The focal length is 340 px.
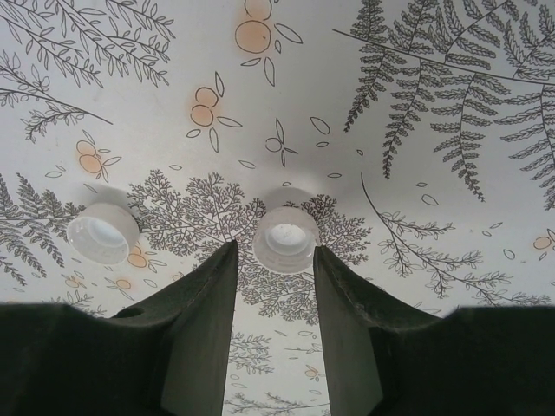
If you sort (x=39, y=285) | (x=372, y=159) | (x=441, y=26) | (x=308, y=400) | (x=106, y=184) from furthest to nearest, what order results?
(x=308, y=400) → (x=39, y=285) → (x=106, y=184) → (x=372, y=159) → (x=441, y=26)

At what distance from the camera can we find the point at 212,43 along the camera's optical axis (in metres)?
0.124

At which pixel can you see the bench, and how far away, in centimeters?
[434, 260], 16.8 centimeters

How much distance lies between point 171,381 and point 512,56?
0.463ft

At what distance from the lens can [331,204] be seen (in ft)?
0.514

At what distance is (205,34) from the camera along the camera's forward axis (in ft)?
0.401

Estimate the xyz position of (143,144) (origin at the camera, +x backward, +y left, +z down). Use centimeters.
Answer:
(-14.9, 5.9, -2.7)

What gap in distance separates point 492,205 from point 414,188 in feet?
0.117

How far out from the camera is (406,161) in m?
0.141

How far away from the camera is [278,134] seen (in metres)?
0.140

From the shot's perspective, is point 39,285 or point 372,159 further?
point 39,285

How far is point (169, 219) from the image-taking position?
171 mm

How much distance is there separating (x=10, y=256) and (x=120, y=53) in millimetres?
148

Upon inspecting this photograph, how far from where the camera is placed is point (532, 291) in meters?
0.173

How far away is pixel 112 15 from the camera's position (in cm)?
12.2

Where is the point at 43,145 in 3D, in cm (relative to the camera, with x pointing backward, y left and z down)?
(-15.4, 10.8, -2.8)

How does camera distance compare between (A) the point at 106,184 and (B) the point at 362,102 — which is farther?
(A) the point at 106,184

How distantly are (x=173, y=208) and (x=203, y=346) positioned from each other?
9.8cm
